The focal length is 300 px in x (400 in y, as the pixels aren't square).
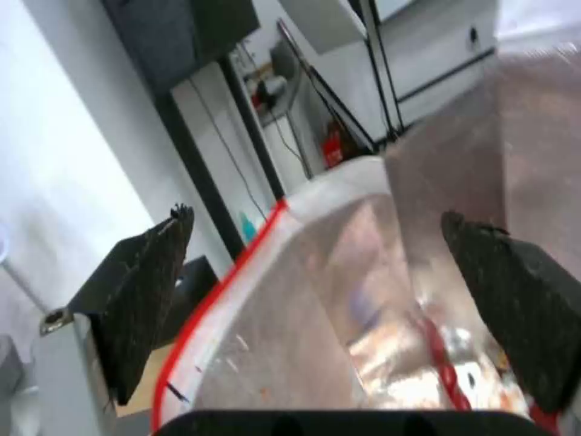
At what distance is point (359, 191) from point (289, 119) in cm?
162.5

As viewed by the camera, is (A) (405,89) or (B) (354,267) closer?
(B) (354,267)

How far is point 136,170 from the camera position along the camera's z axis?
76.5 centimetres

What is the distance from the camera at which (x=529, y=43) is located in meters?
0.194

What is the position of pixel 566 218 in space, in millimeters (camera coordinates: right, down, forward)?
(230, 0, 243)

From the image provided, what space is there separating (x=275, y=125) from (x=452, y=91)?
1789mm

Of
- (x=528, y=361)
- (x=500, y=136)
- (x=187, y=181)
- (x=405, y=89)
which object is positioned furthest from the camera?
(x=405, y=89)

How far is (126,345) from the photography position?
78 mm

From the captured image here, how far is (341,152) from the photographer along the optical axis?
2.667 m

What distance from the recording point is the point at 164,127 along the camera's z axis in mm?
804

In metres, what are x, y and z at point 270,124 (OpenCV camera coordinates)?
(-0.121, -0.428, 1.769)

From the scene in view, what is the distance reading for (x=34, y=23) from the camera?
608 millimetres

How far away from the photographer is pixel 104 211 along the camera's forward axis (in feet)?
2.552

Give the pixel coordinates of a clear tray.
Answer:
[387,339]

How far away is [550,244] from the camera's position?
0.261m

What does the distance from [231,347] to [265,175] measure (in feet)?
4.055

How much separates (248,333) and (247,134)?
1.214 m
